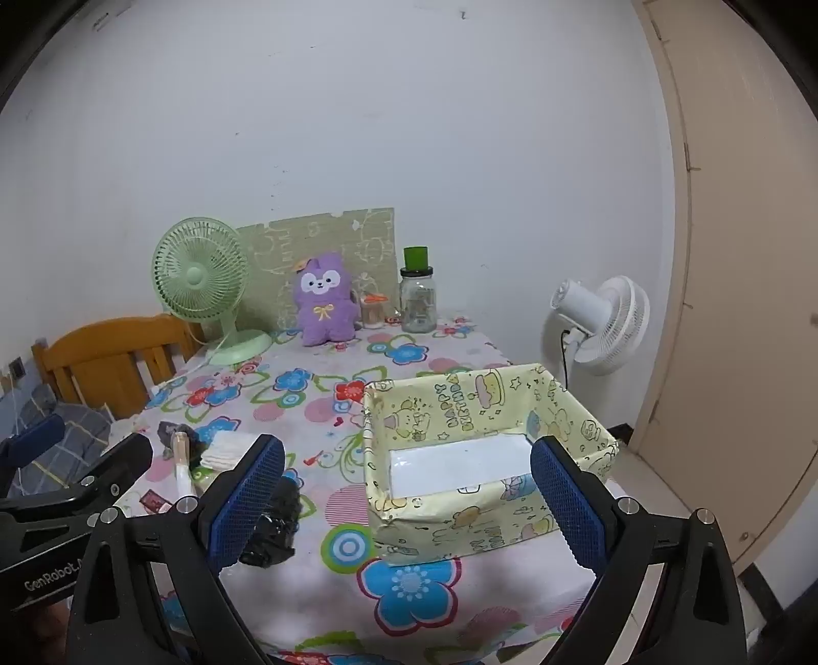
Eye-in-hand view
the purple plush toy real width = 127 mm
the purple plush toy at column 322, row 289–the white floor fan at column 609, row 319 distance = 710 mm
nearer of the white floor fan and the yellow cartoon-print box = the yellow cartoon-print box
